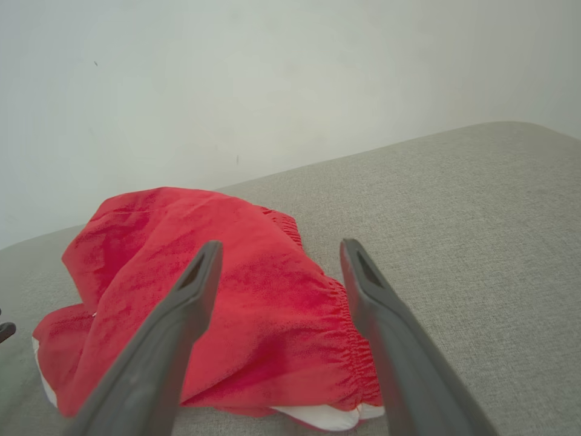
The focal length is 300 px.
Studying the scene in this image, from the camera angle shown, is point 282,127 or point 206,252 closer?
point 206,252

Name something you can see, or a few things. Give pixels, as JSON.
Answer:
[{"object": "garment", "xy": [194, 254]}]

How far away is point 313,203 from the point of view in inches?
13.57

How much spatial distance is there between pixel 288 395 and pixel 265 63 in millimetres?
573

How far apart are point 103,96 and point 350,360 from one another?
0.69m

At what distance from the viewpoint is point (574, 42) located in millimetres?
532

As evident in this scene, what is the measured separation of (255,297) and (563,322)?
183 millimetres

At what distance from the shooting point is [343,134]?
24.53 inches

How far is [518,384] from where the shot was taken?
0.476 feet

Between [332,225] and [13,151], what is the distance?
0.76m

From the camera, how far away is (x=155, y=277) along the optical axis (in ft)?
0.66

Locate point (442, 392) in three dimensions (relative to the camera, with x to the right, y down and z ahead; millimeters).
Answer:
(31, 35, 56)

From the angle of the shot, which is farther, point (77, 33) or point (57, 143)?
point (57, 143)

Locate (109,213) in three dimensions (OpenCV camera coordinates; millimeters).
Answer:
(-150, -4, 246)

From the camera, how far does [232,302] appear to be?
0.550 feet

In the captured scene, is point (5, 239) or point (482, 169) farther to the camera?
point (5, 239)

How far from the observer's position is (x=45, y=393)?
219mm

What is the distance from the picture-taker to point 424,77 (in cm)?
57.2
